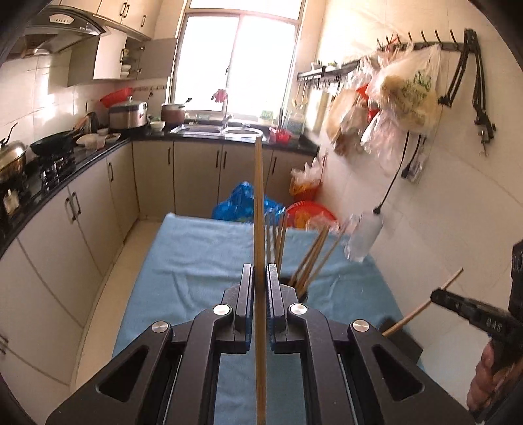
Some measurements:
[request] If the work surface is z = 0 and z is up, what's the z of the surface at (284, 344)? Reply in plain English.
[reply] Measured up from the work surface, the surface at (284, 344) is at 0.312 m.
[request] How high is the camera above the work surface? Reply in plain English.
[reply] The camera is 0.385 m above the work surface.
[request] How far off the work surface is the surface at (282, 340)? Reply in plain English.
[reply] Relative to the work surface, the height of the surface at (282, 340) is 0.313 m.
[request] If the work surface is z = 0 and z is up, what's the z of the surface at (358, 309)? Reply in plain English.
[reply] Measured up from the work surface, the surface at (358, 309) is at 0.000 m.
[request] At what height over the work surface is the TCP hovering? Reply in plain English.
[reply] To bring its tips level with the work surface, the hand must descend 0.285 m.
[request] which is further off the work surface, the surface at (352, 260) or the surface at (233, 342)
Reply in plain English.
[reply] The one that's higher is the surface at (233, 342).
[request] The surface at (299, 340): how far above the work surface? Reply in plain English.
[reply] Measured up from the work surface, the surface at (299, 340) is at 0.314 m.
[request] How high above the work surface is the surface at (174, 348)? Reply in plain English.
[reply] Measured up from the work surface, the surface at (174, 348) is at 0.305 m.
